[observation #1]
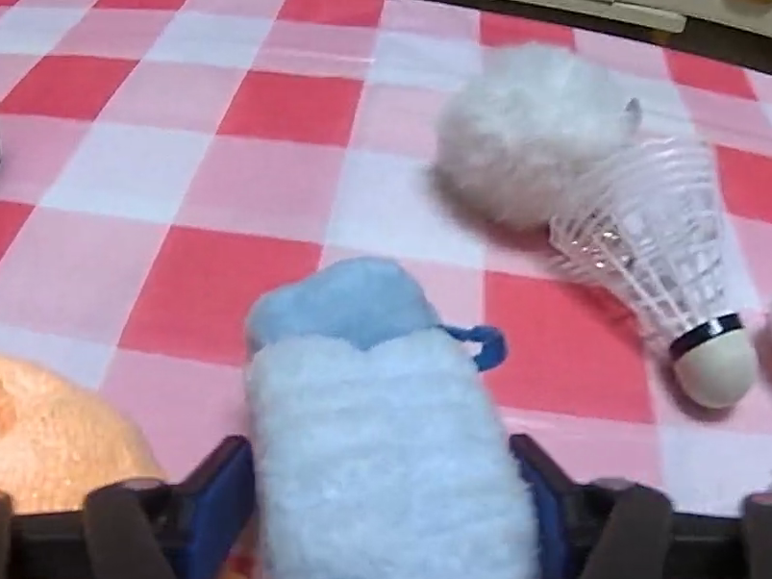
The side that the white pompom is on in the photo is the right.
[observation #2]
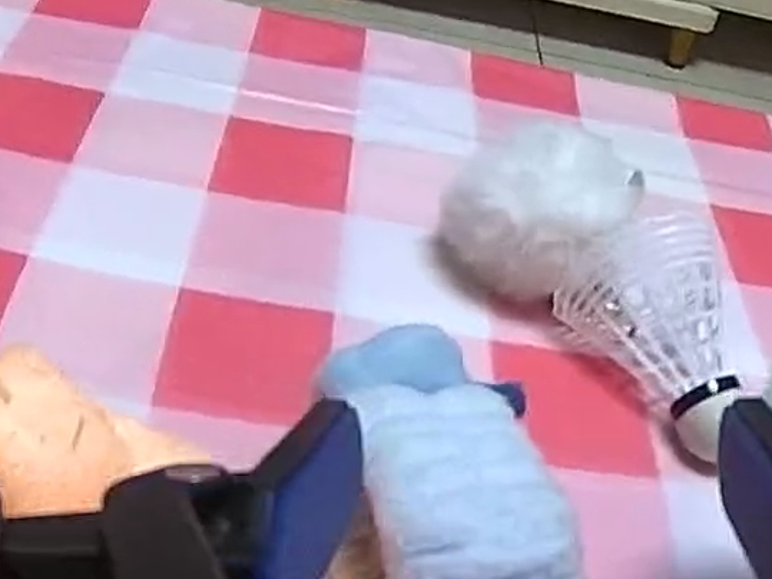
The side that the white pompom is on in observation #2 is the right.
